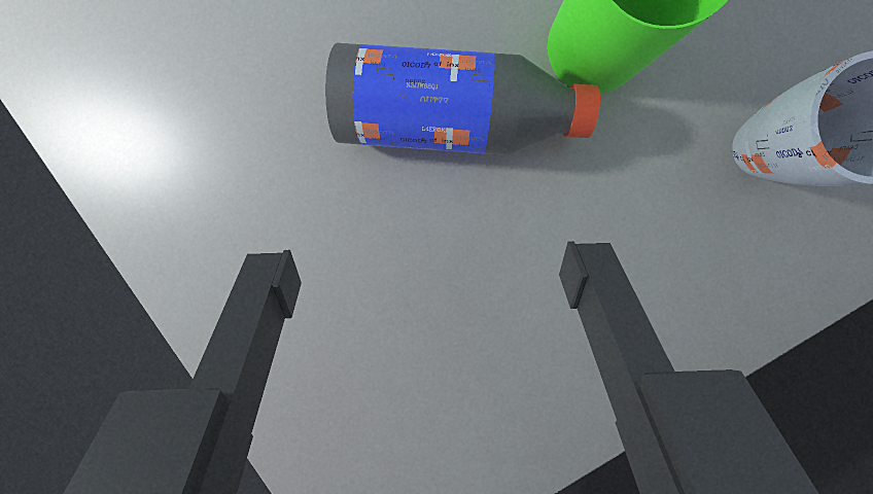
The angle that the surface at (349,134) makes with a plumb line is 24 degrees.
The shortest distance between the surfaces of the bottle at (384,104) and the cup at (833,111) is 9.1 cm.
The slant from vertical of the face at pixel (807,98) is 1 degree.
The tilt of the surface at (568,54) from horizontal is 89 degrees.
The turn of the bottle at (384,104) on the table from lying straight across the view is 5 degrees.
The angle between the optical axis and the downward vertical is 4 degrees.
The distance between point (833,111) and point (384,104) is 26.0 cm.
